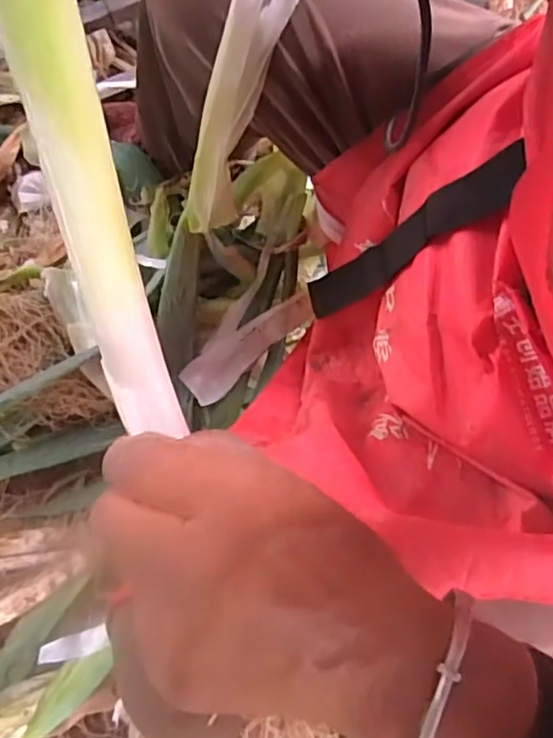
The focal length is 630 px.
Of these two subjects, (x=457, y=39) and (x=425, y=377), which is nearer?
(x=425, y=377)

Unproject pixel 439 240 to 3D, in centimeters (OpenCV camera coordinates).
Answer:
(9.6, -7.6, 36.3)

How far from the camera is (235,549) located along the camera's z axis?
191 mm

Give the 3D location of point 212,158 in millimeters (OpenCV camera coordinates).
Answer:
(-49, -159, 465)

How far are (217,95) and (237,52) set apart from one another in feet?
0.111

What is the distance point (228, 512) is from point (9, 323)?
0.524 metres

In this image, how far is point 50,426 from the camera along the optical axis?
65.7cm

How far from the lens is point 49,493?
2.254 feet

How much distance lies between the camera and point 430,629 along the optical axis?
0.218m

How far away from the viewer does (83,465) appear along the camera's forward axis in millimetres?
695

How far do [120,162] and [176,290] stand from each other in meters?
0.170

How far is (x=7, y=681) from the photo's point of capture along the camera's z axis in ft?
2.151

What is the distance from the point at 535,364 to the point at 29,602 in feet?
1.773

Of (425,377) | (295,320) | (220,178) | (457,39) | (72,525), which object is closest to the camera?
(425,377)

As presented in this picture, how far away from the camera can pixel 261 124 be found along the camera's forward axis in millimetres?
471

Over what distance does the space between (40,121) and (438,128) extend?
287 millimetres

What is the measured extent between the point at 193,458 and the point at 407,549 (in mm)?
141

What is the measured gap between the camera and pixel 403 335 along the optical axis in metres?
0.392

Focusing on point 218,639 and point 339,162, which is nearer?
point 218,639

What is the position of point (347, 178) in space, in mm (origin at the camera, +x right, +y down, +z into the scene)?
(53, -143, 460)

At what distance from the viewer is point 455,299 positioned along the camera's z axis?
352mm

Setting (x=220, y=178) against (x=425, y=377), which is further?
(x=220, y=178)

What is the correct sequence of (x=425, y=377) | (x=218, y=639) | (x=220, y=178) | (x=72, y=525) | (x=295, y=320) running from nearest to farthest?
(x=218, y=639), (x=425, y=377), (x=220, y=178), (x=295, y=320), (x=72, y=525)
